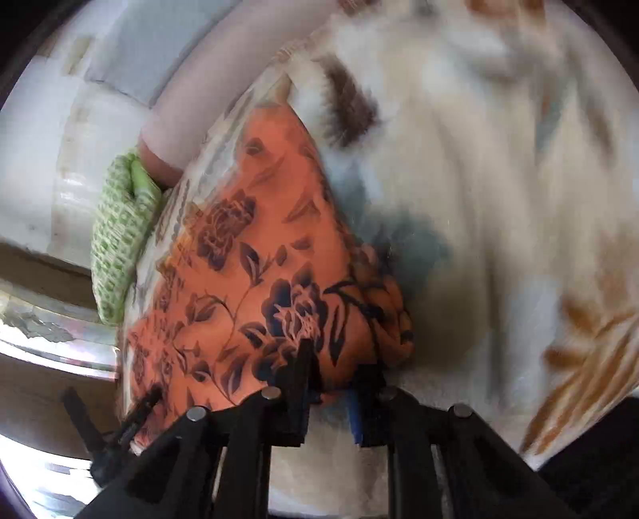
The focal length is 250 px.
[request] Measure how far the spot at [122, 269] and the spot at [248, 260] are from each other. A rough figure will do.
[reply] approximately 0.68 metres
[request] distance camera the spot at [440, 124]
A rough figure will do.
[reply] approximately 0.12 metres
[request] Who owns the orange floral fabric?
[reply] The photo doesn't show who owns the orange floral fabric, so I can't tell.
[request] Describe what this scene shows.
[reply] A black gripper reaches in from the bottom edge toward a piece of orange fabric with dark flowers and leaves. The fabric rests on a large beige cloth with a leaf pattern, and a green patterned item lies to the left. The wide-angle view curves the edges of the scene.
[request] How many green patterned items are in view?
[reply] Just one.
